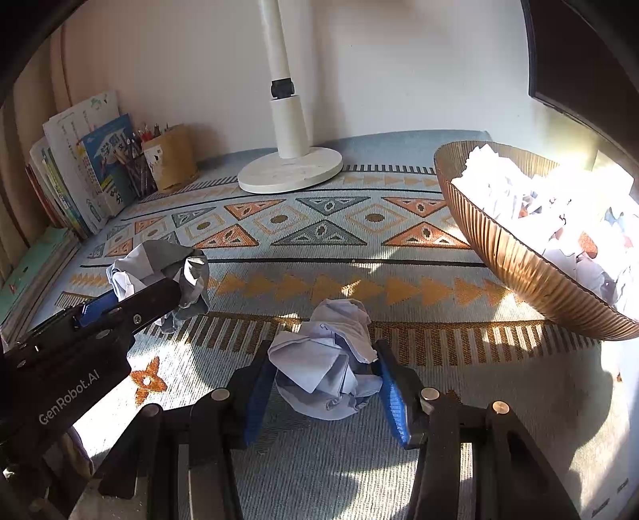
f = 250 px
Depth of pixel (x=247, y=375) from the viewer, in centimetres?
I'd say 8.6 cm.
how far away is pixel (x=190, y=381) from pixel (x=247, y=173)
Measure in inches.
Best guess: 11.7 in.
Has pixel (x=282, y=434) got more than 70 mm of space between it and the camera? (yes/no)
yes
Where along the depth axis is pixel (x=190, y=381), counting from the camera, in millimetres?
136 mm, roughly.
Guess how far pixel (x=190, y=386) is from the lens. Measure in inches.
It's 5.3 in away.
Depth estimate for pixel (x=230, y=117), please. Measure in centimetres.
Pixel (x=230, y=117) sits about 36.0 cm away.
